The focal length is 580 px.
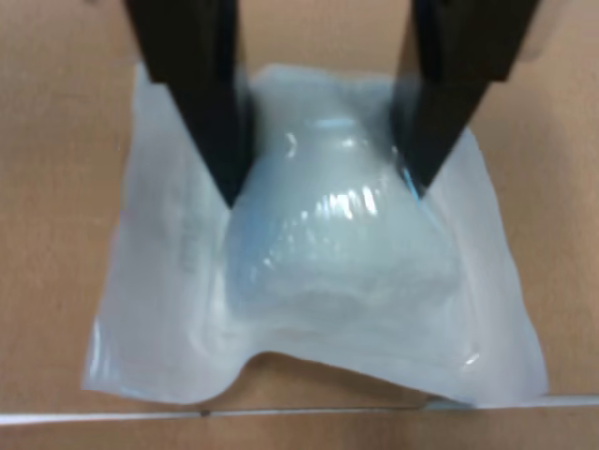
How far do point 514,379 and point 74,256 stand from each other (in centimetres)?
9.2

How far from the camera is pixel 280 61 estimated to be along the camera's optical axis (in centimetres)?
15.2

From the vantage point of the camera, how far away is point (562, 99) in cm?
16.1

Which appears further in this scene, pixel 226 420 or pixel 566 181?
pixel 566 181

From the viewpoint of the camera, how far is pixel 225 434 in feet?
0.344

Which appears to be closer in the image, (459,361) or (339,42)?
(459,361)

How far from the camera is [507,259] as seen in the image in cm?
13.2

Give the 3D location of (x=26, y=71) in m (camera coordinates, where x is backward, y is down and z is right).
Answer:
(-0.139, -0.036, -0.065)

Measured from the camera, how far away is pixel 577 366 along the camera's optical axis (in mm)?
122

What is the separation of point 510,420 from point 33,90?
0.127 metres

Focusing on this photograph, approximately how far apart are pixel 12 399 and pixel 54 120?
0.206 feet

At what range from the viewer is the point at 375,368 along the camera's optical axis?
0.375ft

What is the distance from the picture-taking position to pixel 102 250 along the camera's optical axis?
0.390 feet

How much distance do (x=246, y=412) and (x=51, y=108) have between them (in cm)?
8.2

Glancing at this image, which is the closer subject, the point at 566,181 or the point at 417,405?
the point at 417,405

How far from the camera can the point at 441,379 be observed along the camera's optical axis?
11.6cm

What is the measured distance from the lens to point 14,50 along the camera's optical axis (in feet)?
0.464

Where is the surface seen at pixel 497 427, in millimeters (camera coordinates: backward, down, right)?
(-113, 39, 38)

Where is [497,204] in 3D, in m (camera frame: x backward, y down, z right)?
(-0.139, -0.005, 0.047)

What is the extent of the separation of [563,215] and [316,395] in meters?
0.076
